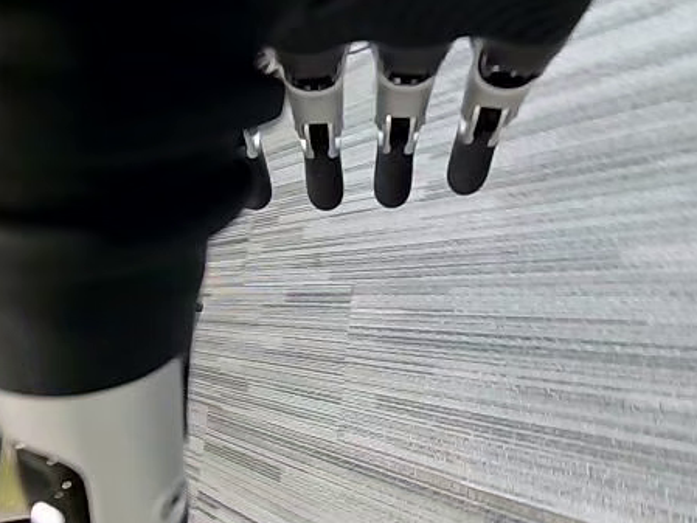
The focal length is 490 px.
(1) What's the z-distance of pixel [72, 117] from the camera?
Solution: It's roughly 4.2 centimeters from the lens.
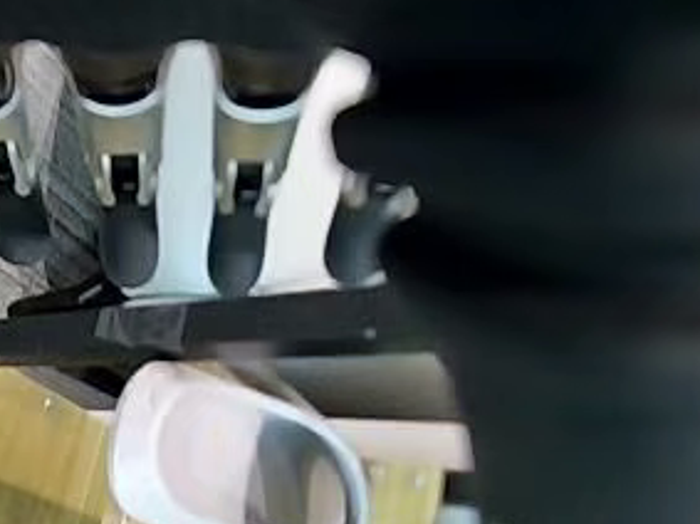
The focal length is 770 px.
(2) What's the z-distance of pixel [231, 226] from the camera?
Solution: It's roughly 16.5 centimeters from the lens.
